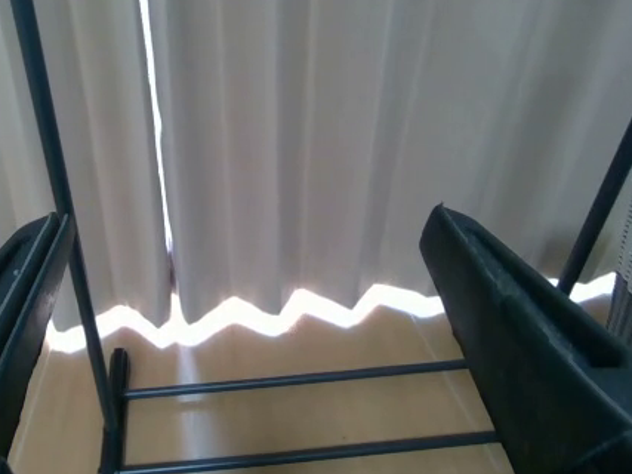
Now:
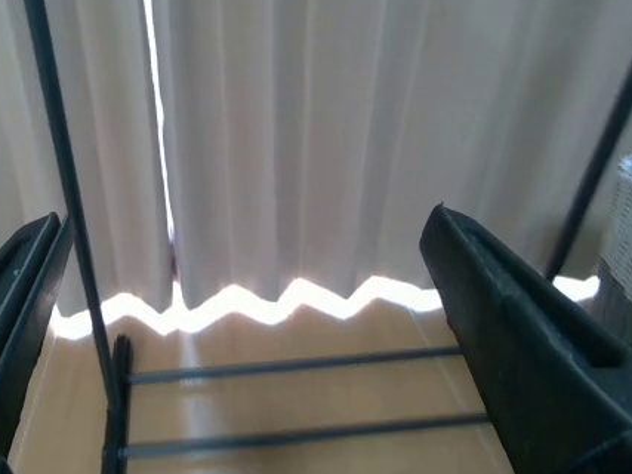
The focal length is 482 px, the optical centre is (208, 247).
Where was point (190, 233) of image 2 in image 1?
[188, 242]
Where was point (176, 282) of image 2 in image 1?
[175, 294]
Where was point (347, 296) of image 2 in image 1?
[350, 307]
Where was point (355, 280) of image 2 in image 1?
[359, 289]
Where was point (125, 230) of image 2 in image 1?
[121, 240]
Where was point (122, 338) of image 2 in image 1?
[119, 351]
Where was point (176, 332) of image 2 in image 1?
[175, 345]
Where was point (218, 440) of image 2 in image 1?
[218, 460]
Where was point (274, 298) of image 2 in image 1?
[276, 310]
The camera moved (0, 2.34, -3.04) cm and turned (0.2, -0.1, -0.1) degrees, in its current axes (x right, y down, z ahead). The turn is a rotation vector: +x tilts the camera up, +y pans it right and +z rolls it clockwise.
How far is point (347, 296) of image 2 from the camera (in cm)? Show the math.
In image 1: (350, 307)
Lens distortion: small
Corrected for the turn = (350, 307) rotated by (-0.2, 0.1, 0.1) degrees = (351, 309)
Disparity in y = 309 - 296 = 13 px
Pixels from centre = 309 - 247 = 62 px
Depth = (focal length · move down - pixels from centre · move ahead) / disparity = (482 · 2.34 - 62 · (-3.04)) / 13 = (1127.88 - (-188.48)) / 13 = 1316.36 / 13 = 101.3 cm
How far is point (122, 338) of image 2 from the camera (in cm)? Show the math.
In image 1: (119, 351)
Lens distortion: small
Corrected for the turn = (119, 351) rotated by (-0.2, 0.1, 0.1) degrees = (120, 353)
Disparity in y = 353 - 338 = 15 px
Pixels from centre = 353 - 247 = 106 px
Depth = (focal length · move down - pixels from centre · move ahead) / disparity = (482 · 2.34 - 106 · (-3.04)) / 15 = (1127.88 - (-322.24)) / 15 = 1450.12 / 15 = 96.7 cm
